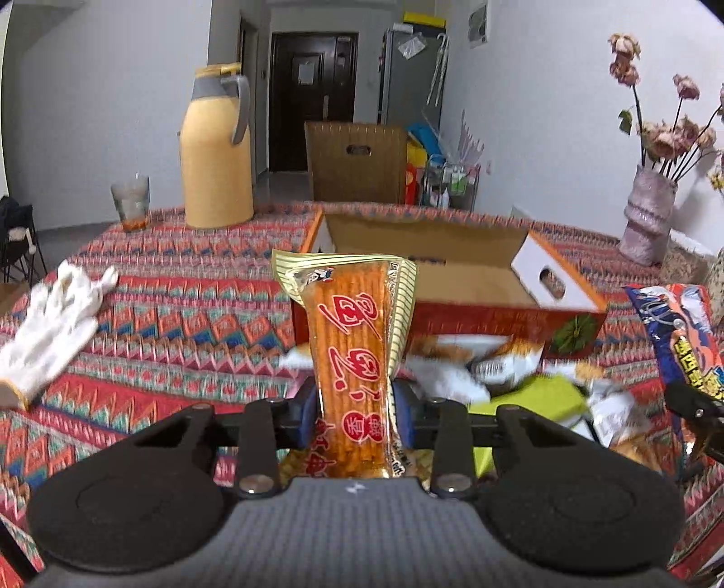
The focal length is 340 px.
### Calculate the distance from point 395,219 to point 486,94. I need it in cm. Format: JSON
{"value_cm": 191.7}

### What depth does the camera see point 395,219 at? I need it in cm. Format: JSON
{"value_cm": 47.1}

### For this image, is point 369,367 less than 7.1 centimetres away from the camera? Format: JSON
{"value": false}

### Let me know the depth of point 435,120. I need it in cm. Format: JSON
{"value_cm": 272.6}

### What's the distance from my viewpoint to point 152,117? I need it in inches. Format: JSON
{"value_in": 83.3}

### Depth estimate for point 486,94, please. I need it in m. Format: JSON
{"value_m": 1.748}

